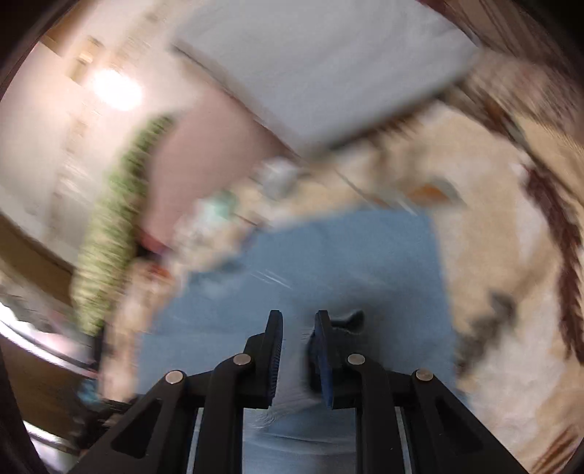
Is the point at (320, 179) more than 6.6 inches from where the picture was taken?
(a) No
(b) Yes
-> (b)
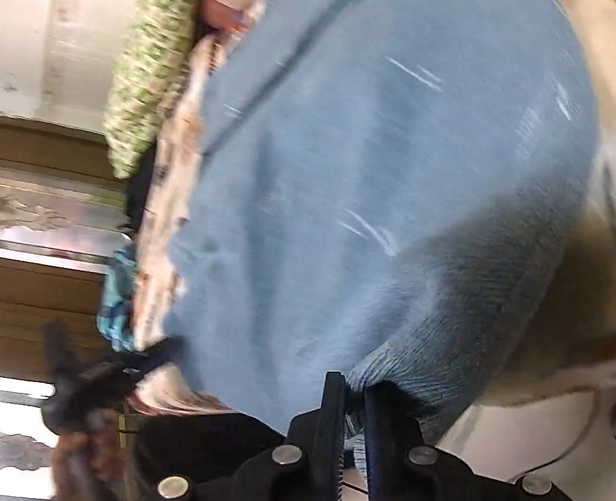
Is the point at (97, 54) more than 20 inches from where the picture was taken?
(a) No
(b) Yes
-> (b)
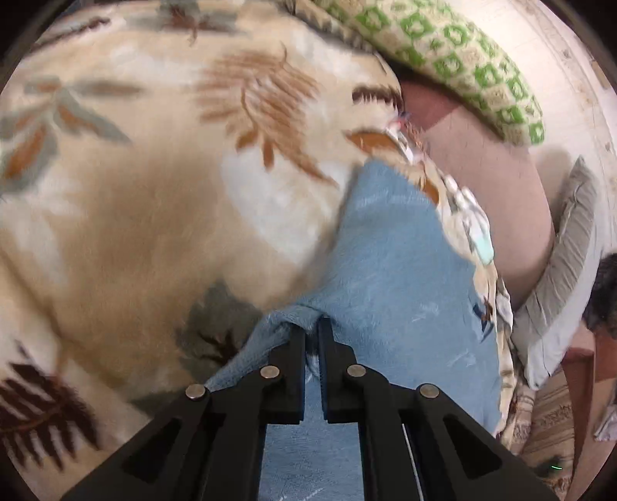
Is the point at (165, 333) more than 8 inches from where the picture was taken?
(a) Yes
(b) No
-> (b)
